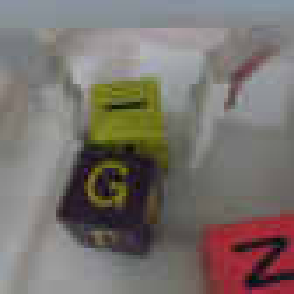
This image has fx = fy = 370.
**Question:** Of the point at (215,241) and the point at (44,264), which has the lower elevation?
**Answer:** the point at (44,264)

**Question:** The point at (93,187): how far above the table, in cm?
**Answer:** 3.6 centimeters

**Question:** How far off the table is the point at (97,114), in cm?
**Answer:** 3.5 centimeters

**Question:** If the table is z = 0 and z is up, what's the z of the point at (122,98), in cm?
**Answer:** 3.5 centimeters

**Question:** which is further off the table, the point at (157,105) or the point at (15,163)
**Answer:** the point at (157,105)

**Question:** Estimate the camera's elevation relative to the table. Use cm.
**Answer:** 18.0 centimeters

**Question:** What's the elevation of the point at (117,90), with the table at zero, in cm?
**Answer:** 3.6 centimeters

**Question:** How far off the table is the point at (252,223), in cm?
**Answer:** 3.8 centimeters

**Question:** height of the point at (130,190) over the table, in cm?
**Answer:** 3.6 centimeters

